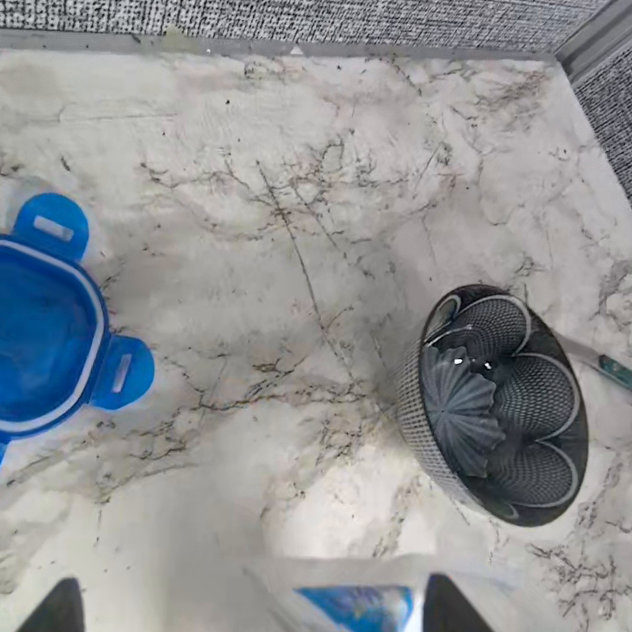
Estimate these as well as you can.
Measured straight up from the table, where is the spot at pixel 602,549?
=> Approximately 0.0 centimeters.
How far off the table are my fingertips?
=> Approximately 14.1 centimeters.
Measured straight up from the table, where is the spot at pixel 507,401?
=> Approximately 2.4 centimeters.
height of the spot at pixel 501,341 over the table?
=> Approximately 3.6 centimeters.
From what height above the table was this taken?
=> Approximately 23.8 centimeters.
